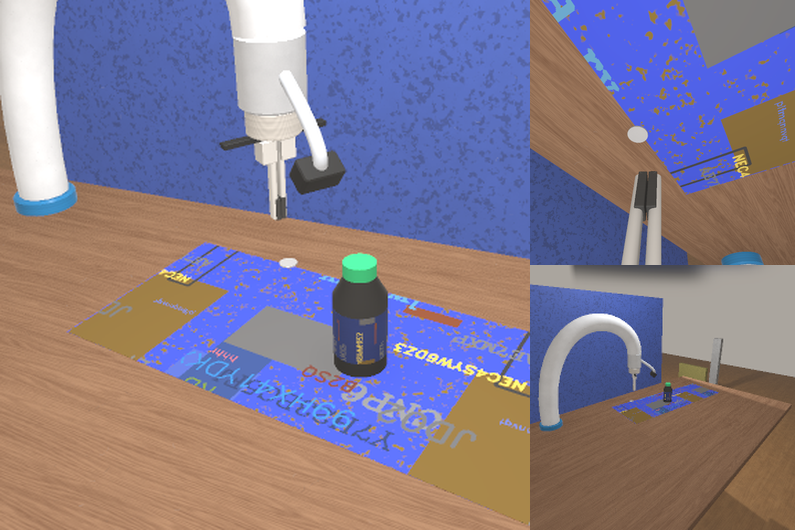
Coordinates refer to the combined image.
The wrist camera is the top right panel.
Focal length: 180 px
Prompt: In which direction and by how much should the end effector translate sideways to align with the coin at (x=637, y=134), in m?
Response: left: 0.016 meters

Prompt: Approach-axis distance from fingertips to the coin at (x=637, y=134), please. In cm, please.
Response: roughly 7.1 centimeters

